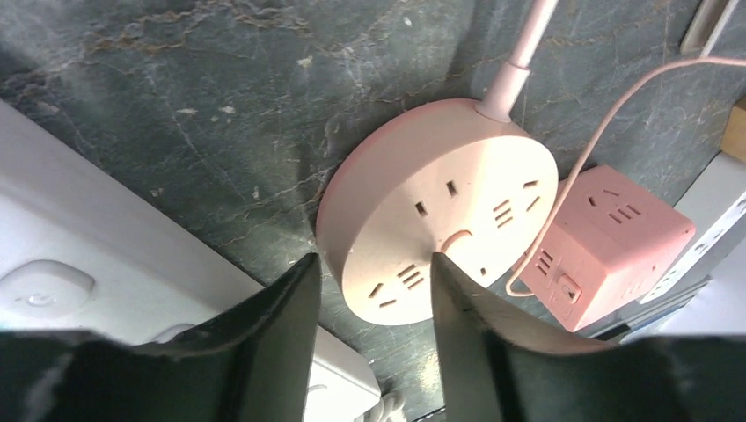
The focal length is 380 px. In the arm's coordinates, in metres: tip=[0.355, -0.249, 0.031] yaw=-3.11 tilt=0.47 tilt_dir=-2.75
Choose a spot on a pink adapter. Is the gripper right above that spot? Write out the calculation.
Pink adapter: pixel (615, 241)
Where the gripper would land: (374, 259)
Error right in the image ≈ 0.111 m
Error up in the image ≈ -0.015 m (as if seen from straight overhead; perspective puts the point's pixel above the landing spot)
Image right, in the arm's axes = (cos(yaw), sin(yaw)) = (cos(-3.11), sin(-3.11)) = (-1.000, -0.032)
Image up, in the arm's axes = (-sin(yaw), cos(yaw)) = (0.032, -1.000)
Move = error right * image right + error up * image up = 0.111 * (-1.000, -0.032) + (-0.015) * (0.032, -1.000) = (-0.111, 0.011) m
Target = tip + move = (0.355, -0.249) + (-0.111, 0.011) = (0.244, -0.238) m
Length of the move = sqrt((-0.111)^2 + 0.011^2) = 0.112 m
Lined up (within 0.02 m)? 0.112 >= 0.02, so no
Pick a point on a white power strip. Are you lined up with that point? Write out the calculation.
White power strip: pixel (713, 201)
Where the gripper would land: (374, 259)
Error right in the image ≈ 0.298 m
Error up in the image ≈ -0.081 m (as if seen from straight overhead; perspective puts the point's pixel above the landing spot)
Image right, in the arm's axes = (cos(yaw), sin(yaw)) = (cos(-3.11), sin(-3.11)) = (-1.000, -0.032)
Image up, in the arm's axes = (-sin(yaw), cos(yaw)) = (0.032, -1.000)
Move = error right * image right + error up * image up = 0.298 * (-1.000, -0.032) + (-0.081) * (0.032, -1.000) = (-0.301, 0.071) m
Target = tip + move = (0.355, -0.249) + (-0.301, 0.071) = (0.054, -0.178) m
Length of the move = sqrt((-0.301)^2 + 0.071^2) = 0.309 m
Lined up (within 0.02 m)? 0.309 >= 0.02, so no
